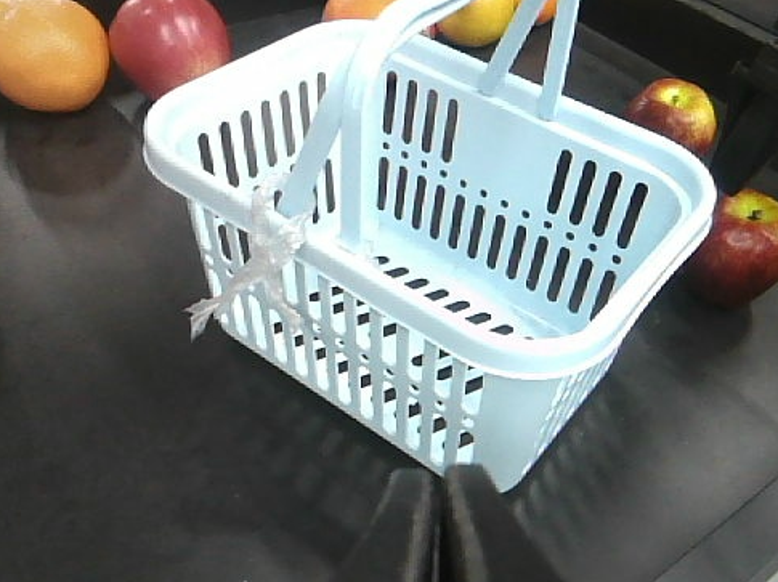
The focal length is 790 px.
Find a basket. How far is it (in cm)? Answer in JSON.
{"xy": [494, 223], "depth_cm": 52.0}
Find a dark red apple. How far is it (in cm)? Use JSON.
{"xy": [166, 34], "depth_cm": 63.5}
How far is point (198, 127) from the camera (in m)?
0.438
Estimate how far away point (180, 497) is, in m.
0.428
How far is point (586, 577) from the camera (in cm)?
41.3
